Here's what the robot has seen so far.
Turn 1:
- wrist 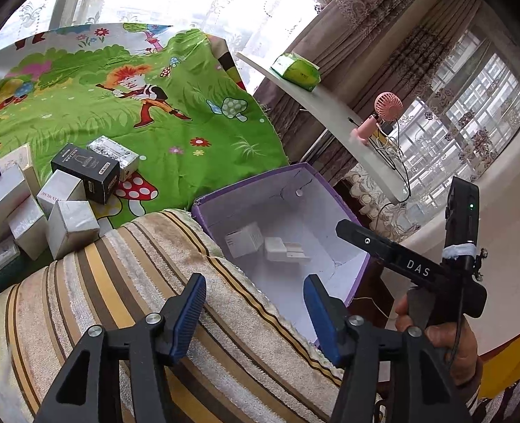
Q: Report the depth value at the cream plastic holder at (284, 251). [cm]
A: 39.2
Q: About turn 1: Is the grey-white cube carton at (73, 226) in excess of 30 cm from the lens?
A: no
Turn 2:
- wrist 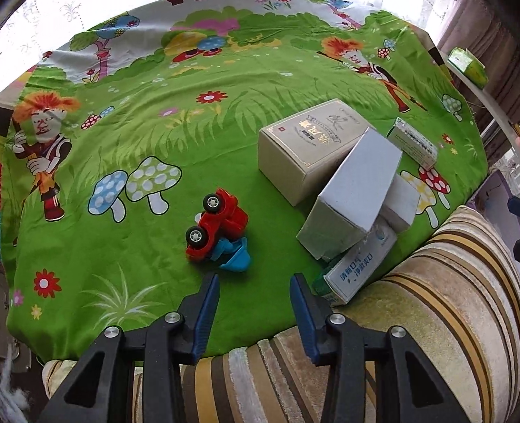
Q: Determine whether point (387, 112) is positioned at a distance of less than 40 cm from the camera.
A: yes
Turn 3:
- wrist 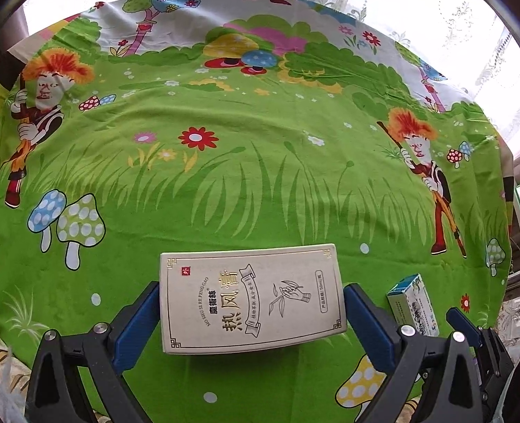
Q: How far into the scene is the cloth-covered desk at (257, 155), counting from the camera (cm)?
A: 20.1
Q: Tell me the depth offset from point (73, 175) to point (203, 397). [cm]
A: -4.9
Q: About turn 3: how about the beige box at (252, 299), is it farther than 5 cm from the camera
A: yes
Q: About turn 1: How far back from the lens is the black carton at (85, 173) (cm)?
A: 16.2
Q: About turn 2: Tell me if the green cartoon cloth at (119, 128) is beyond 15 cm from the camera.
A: yes
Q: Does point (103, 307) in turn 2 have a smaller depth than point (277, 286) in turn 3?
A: no
